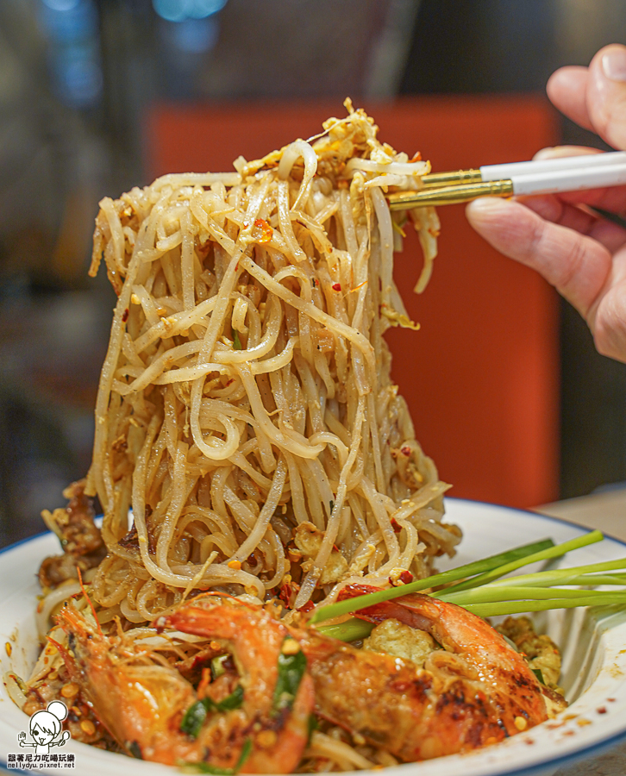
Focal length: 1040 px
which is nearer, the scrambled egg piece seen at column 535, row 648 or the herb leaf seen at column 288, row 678 The herb leaf.
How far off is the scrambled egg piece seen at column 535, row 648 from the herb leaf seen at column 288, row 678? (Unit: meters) 0.122 m.
